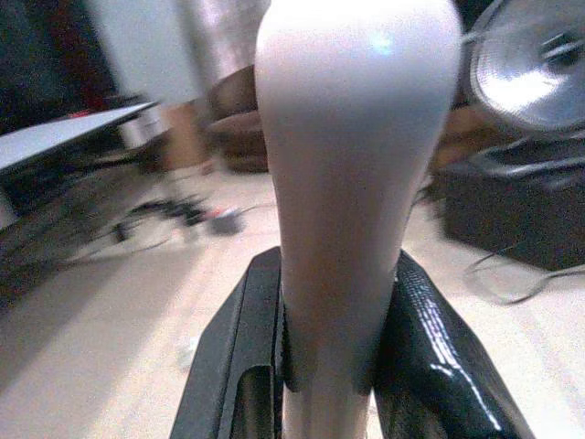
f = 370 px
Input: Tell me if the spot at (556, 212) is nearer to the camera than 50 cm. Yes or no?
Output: no
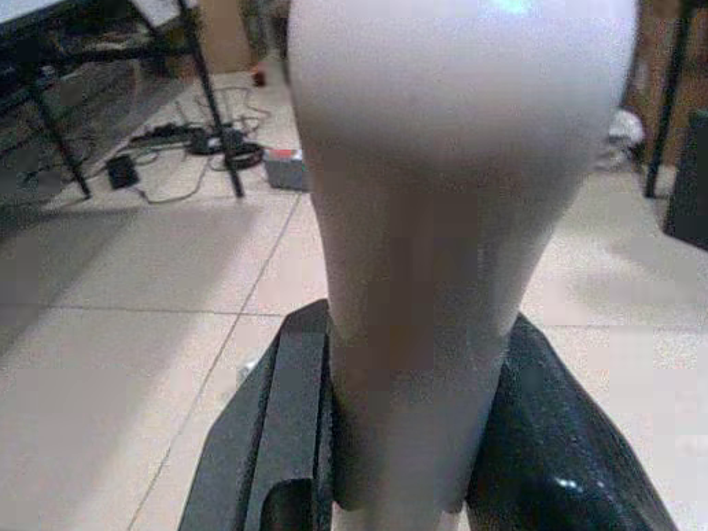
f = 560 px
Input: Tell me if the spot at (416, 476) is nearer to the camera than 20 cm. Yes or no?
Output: yes
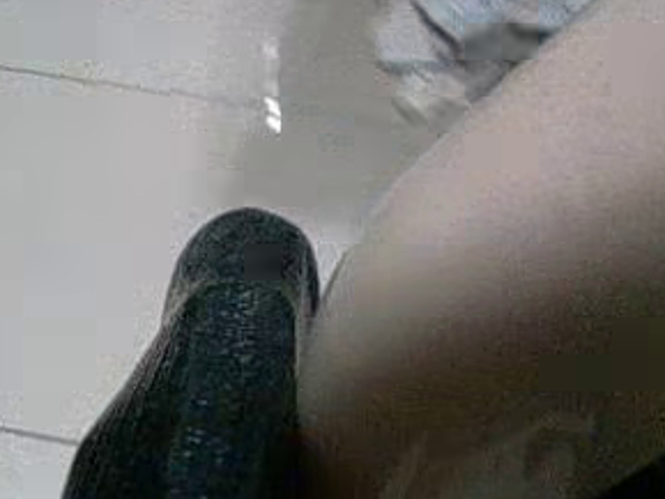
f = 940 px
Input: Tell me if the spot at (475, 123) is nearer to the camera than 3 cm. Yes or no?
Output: no
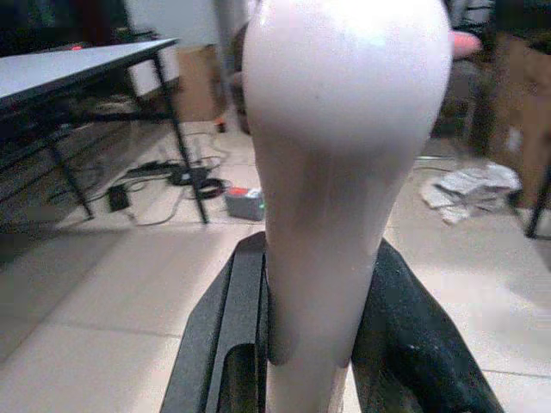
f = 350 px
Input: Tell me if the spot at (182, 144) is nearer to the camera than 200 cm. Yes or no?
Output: yes
